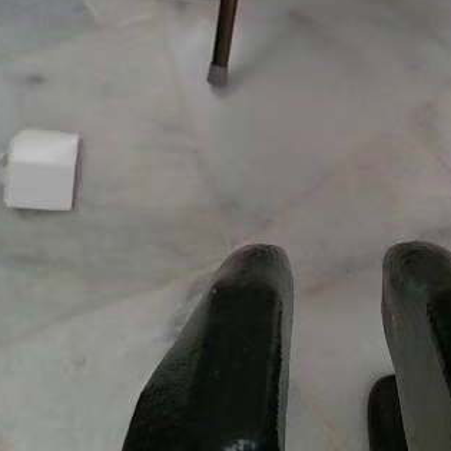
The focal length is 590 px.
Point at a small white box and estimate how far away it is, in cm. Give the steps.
Position in the image: (40, 169)
Edges: (36, 210), (42, 130)
Span in pixels = √((42 − 36)² + (210 − 130)²) = 80 px
Actual span ≈ 10.7 cm
Depth = focal length × actual span ÷ span in pixels = 590 × 10.7 ÷ 80 = 78.9 cm
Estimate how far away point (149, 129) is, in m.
0.764
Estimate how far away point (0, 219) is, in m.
0.755
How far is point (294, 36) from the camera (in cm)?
78.8
